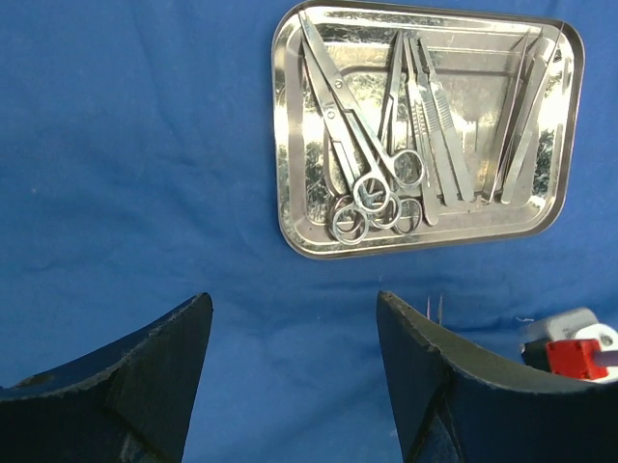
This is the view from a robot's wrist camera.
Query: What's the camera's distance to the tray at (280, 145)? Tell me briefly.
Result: 24.5 cm, roughly.
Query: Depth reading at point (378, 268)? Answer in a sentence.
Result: It's about 28.7 cm away.
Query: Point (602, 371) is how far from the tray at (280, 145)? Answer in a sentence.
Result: The distance is about 22.2 cm.
